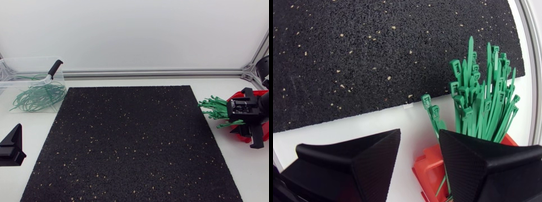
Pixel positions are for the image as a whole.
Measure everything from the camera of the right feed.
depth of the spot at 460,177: 7.6 cm
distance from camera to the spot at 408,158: 21.6 cm
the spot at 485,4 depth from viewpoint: 20.1 cm
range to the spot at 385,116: 19.7 cm
